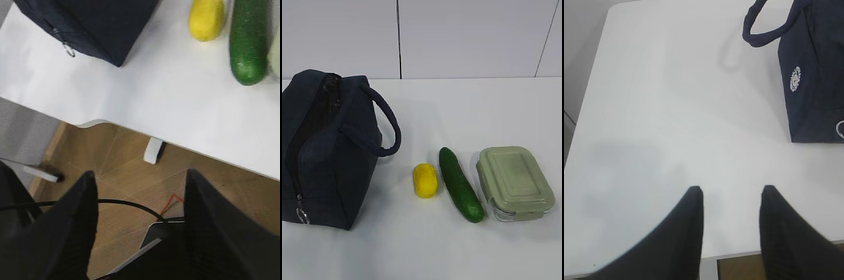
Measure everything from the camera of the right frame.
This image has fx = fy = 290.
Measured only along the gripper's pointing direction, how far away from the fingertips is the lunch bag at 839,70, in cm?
20.7 centimetres
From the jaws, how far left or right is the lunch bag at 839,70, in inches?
4.6 inches to the right
